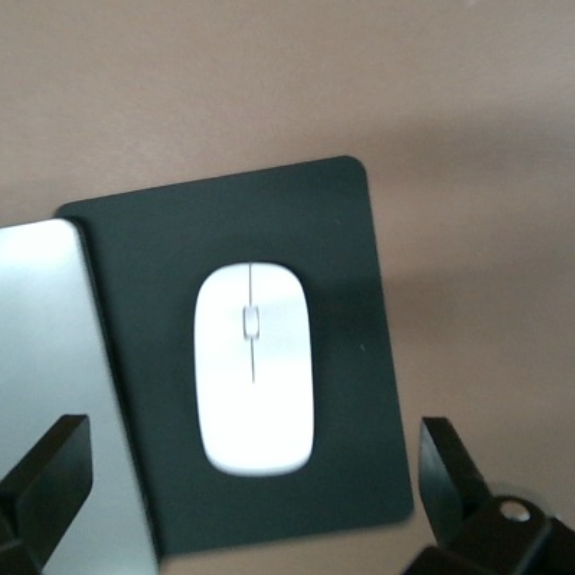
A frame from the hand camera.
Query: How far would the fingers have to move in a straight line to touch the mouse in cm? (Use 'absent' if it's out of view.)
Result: 11.5cm in a straight line.
